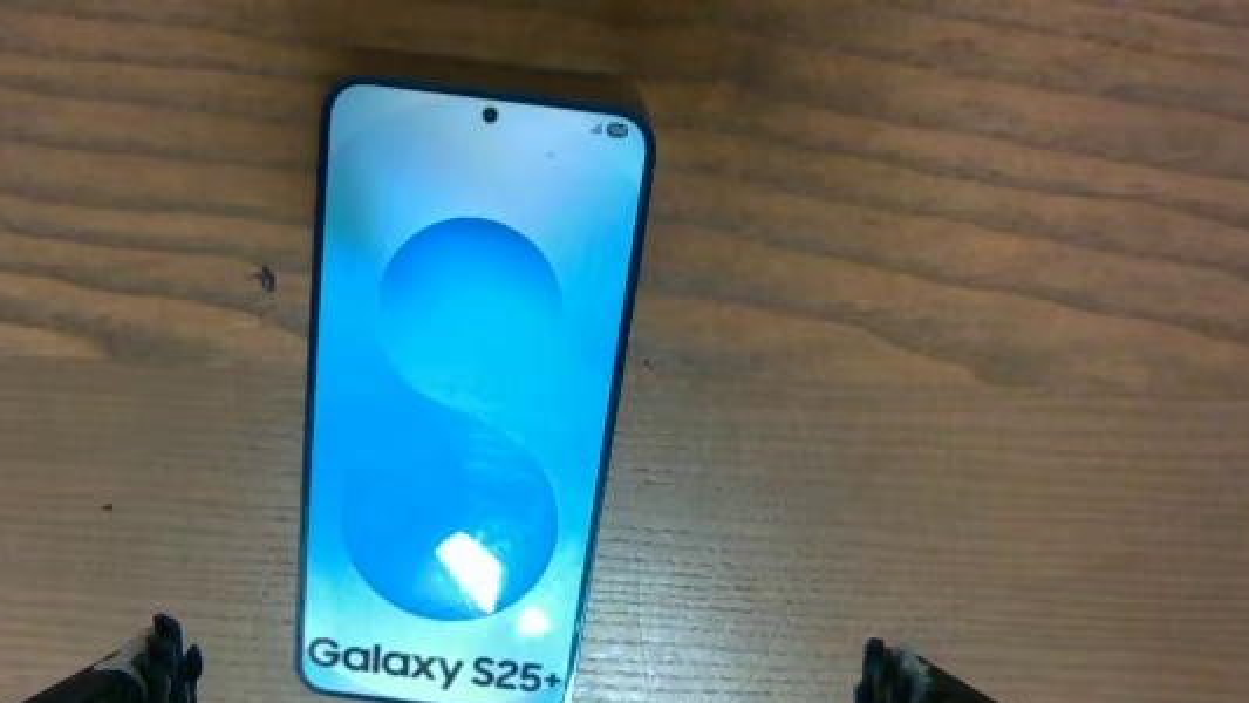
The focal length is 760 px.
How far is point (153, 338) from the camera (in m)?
0.190
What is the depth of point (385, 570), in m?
0.197
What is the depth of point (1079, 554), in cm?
20.6
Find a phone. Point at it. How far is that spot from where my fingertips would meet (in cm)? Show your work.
Where the fingertips would meet: at (523, 691), depth ≈ 9.5 cm
Phone: at (481, 186), depth ≈ 17.2 cm
Ahead = object depth - fingertip depth = 17.2 - 9.5 = 7.7 cm
Right of the fingertips ≈ -1.0 cm
Down from the fingertips ≈ -8.7 cm
Straight-line distance = √(ahead² + right² + down²) = √(7.7² + (-1.0)² + (-8.7)²) = 11.7 cm
